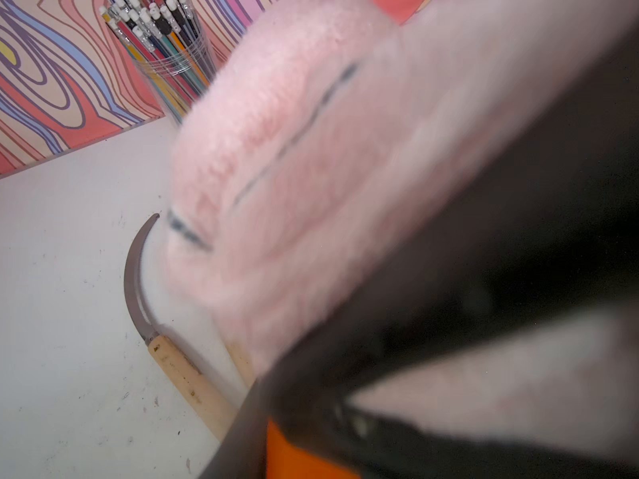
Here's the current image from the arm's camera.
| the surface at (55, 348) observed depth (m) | 0.293 |
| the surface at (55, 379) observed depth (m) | 0.278 |
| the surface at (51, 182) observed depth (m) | 0.408 |
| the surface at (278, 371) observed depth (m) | 0.073 |
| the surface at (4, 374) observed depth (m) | 0.284 |
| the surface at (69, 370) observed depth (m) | 0.281 |
